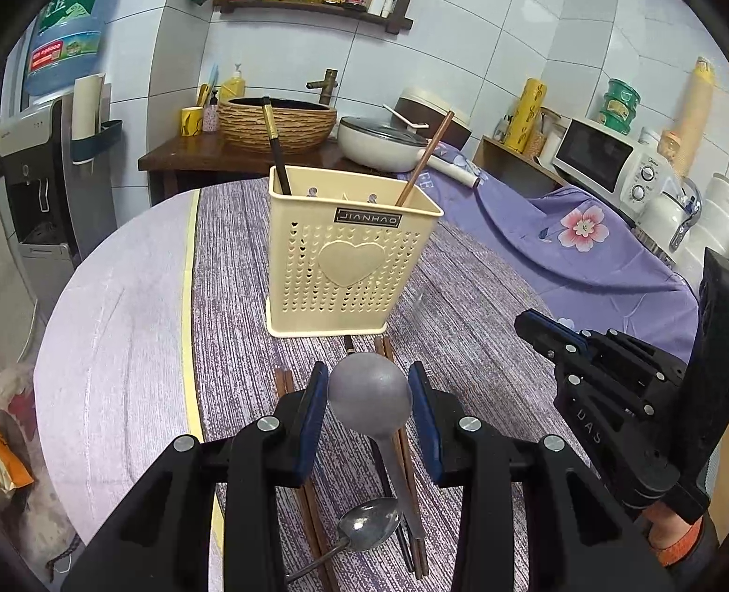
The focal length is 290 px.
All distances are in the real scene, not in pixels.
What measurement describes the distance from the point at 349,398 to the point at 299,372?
15.8cm

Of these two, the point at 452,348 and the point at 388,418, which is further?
the point at 452,348

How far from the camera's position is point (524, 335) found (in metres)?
0.17

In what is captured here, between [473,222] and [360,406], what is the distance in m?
0.78

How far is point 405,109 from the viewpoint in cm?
86.9

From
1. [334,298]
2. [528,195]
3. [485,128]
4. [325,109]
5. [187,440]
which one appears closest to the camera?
[187,440]

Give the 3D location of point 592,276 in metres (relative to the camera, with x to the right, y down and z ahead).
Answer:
(0.585, -0.051, 0.570)

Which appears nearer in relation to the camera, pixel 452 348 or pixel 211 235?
pixel 452 348

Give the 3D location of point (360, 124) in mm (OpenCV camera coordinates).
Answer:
(-12, -491, 722)

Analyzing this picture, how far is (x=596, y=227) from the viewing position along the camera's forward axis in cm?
60.0

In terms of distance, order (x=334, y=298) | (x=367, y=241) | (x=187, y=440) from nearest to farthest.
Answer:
(x=187, y=440), (x=367, y=241), (x=334, y=298)

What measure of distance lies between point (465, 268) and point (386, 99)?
0.91 meters

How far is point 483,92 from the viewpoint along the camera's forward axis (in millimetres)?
981

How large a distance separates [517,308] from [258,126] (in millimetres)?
747

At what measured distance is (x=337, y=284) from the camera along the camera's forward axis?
258 mm

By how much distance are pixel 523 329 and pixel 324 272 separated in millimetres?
162

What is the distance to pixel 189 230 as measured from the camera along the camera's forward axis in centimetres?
37.2

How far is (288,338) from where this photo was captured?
0.29m

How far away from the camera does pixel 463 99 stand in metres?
1.01

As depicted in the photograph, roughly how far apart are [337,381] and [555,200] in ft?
3.03

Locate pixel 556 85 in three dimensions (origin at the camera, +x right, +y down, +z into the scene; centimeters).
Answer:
(87.3, -96.5, 82.4)

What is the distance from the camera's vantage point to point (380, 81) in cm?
93.0

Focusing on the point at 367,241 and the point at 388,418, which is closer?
the point at 388,418
